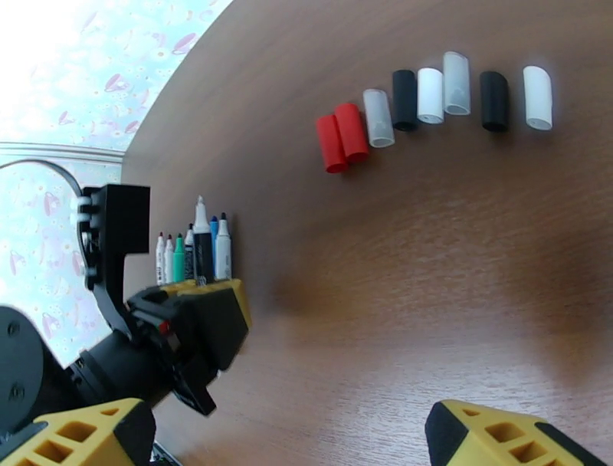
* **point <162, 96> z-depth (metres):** 0.536
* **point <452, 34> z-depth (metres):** 0.144
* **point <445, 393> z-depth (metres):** 0.153
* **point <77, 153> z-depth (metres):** 0.696
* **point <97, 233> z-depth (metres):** 0.166
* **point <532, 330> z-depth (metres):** 0.121
